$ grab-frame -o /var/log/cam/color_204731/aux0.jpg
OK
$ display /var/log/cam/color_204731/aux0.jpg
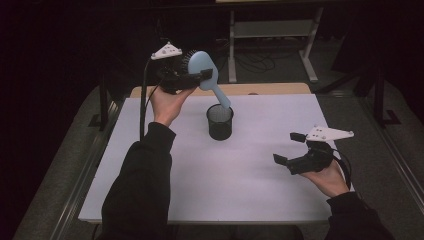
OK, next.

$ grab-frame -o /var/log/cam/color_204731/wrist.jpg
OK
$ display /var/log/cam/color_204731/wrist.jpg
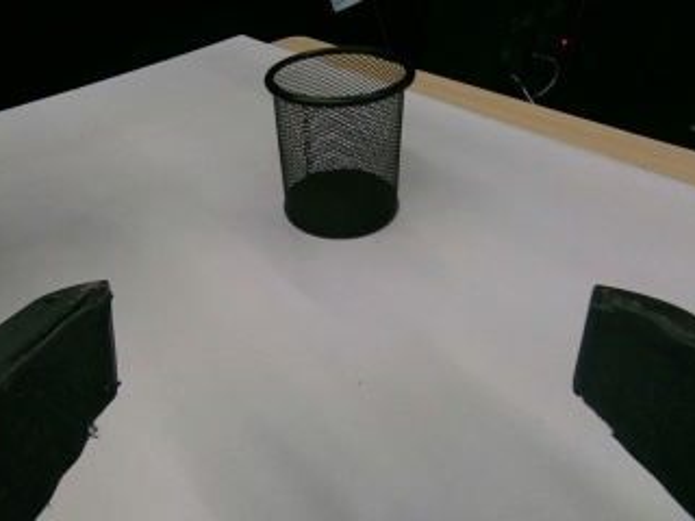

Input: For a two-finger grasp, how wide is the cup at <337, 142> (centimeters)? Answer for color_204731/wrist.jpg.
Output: 7.6 cm
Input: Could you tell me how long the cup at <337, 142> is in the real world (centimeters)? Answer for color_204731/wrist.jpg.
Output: 12.6 cm
